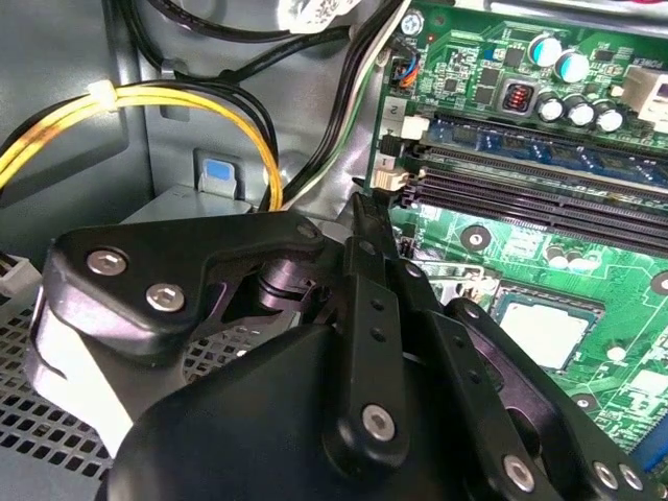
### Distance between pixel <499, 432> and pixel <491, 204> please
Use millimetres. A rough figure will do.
103

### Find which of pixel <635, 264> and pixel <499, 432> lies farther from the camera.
pixel <635, 264>

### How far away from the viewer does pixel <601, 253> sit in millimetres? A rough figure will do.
161

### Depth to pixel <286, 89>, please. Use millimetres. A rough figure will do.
168

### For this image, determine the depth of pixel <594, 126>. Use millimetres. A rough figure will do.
137

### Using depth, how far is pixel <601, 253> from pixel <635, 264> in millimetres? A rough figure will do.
13

